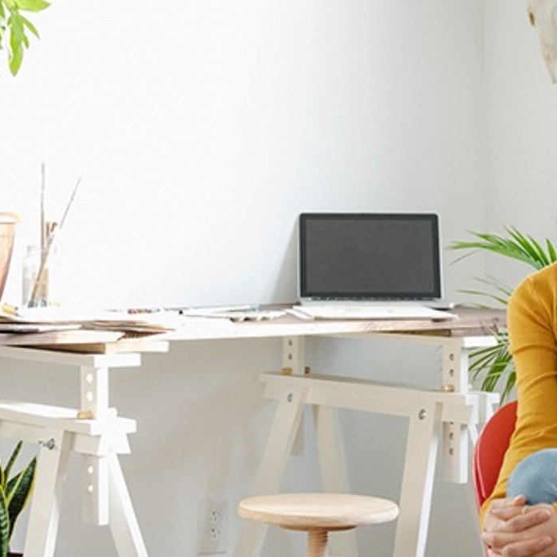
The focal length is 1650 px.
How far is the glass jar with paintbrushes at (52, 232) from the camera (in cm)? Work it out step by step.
Edge pixels: (47, 163), (29, 308)
Physical size ≈ 27.2 cm
Size in the image = √((47 − 29)² + (308 − 163)²) = 146 px
Distance from the camera = focal length × physical size / size in the image = 1650 × 27.2 / 146 = 307.4 cm
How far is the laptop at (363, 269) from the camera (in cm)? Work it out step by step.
Edge pixels: (297, 262), (441, 262)
Physical size ≈ 31.4 cm
Size in the image = 441 − 297 = 144 px
Distance from the camera = focal length × physical size / size in the image = 1650 × 31.4 / 144 = 359.8 cm
